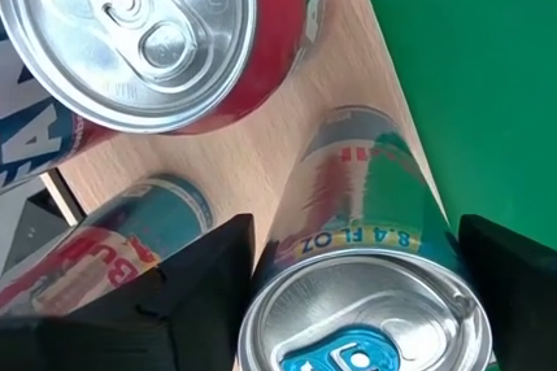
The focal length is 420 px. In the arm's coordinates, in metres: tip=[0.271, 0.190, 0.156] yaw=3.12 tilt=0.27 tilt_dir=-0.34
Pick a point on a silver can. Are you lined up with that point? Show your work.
Silver can: pixel (365, 319)
Going straight down, the gripper lands at: (358, 234)
Error right in the image ~ 0.006 m
Error up in the image ~ -0.006 m
Image right, in the arm's axes = (cos(yaw), sin(yaw)) = (cos(3.12), sin(3.12)) = (-1.000, 0.022)
Image up, in the arm's axes = (-sin(yaw), cos(yaw)) = (-0.022, -1.000)
Move = error right * image right + error up * image up = 0.006 * (-1.000, 0.022) + (-0.006) * (-0.022, -1.000) = (-0.006, 0.006) m
New position = tip + move = (0.271, 0.190) + (-0.006, 0.006) = (0.265, 0.196) m
Distance to move = sqrt((-0.006)**2 + 0.006**2) = 0.008 m
Lined up (within 0.02 m)? 0.008 < 0.02, so yes
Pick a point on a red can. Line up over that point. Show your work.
Red can: pixel (164, 31)
Going straight down, the gripper lands at: (358, 234)
Error right in the image ~ -0.040 m
Error up in the image ~ 0.051 m
Image right, in the arm's axes = (cos(yaw), sin(yaw)) = (cos(3.12), sin(3.12)) = (-1.000, 0.022)
Image up, in the arm's axes = (-sin(yaw), cos(yaw)) = (-0.022, -1.000)
Move = error right * image right + error up * image up = -0.040 * (-1.000, 0.022) + 0.051 * (-0.022, -1.000) = (0.039, -0.052) m
New position = tip + move = (0.271, 0.190) + (0.039, -0.052) = (0.310, 0.138) m
Distance to move = sqrt(0.039**2 + (-0.052)**2) = 0.065 m
Lined up before the move (within 0.02 m)? 0.065 >= 0.02, so no
